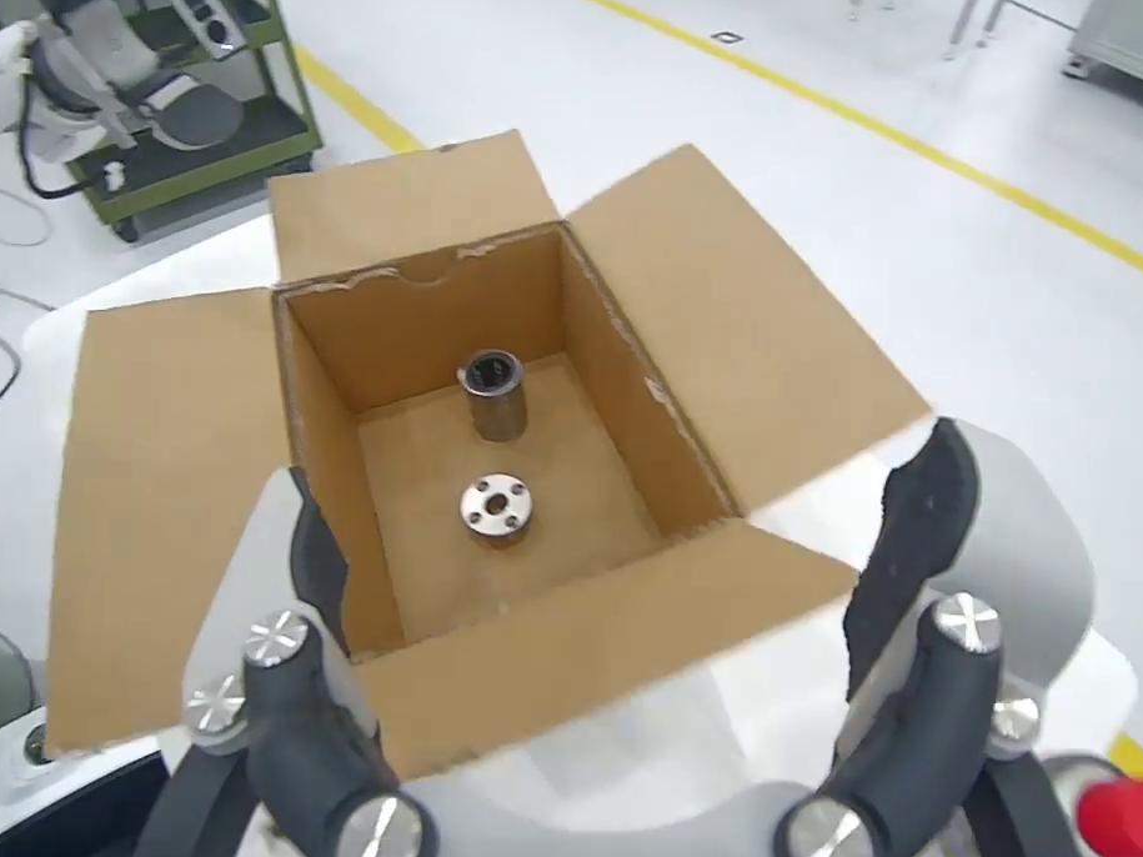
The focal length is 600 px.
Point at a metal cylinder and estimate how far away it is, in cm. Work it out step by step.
Pixel: (492, 377)
Opposite edges: (482, 351), (514, 439)
Size in pixels = √((514 − 482)² + (439 − 351)²) = 94 px
True size ≈ 8.3 cm
Depth = focal length × true size / size in pixels = 600 × 8.3 / 94 = 53.0 cm
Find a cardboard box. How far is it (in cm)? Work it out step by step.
Pixel: (697, 377)
Opposite edges: (69, 425), (803, 482)
Size in pixels = √((803 − 69)² + (482 − 425)²) = 736 px
True size ≈ 43.2 cm
Depth = focal length × true size / size in pixels = 600 × 43.2 / 736 = 35.2 cm
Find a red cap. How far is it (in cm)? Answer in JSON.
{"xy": [1126, 817], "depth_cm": 22.7}
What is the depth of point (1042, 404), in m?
1.456
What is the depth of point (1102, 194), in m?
2.062
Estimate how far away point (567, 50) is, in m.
2.557
